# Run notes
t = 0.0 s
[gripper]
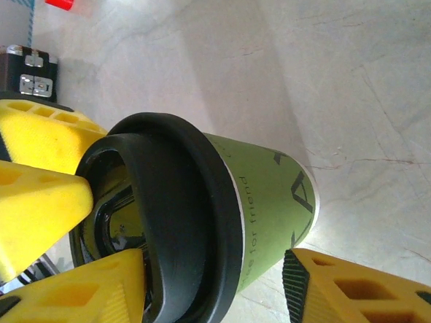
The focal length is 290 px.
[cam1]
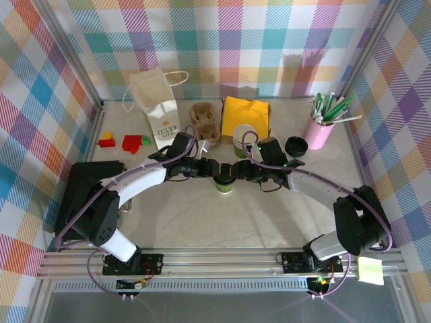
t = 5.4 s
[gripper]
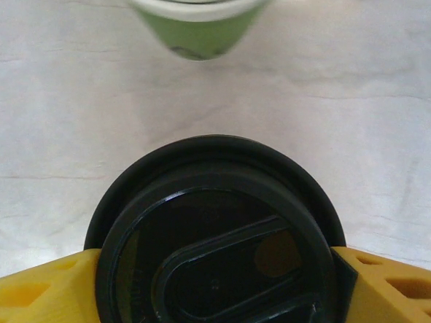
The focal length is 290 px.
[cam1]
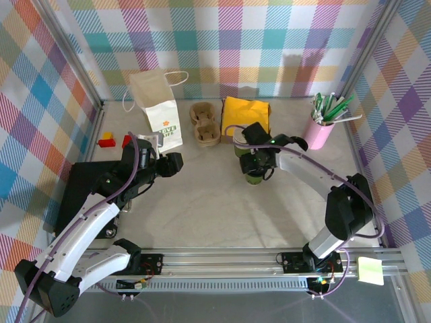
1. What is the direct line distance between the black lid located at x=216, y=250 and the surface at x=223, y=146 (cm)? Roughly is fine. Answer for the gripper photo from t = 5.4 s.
3 centimetres.
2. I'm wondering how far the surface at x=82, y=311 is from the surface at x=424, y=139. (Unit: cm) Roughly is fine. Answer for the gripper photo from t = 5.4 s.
24 centimetres.
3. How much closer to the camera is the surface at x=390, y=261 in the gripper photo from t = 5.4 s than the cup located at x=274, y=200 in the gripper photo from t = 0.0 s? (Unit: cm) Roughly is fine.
3 centimetres.
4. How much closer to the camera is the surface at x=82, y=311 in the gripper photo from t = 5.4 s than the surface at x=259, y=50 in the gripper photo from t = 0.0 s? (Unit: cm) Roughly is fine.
13 centimetres.
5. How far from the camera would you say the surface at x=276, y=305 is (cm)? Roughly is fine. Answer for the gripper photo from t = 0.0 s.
20 centimetres.
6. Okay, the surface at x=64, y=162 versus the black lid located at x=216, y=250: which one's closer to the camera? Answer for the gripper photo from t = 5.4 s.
The black lid located at x=216, y=250.
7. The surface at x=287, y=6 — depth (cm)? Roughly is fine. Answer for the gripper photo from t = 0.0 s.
19 centimetres.
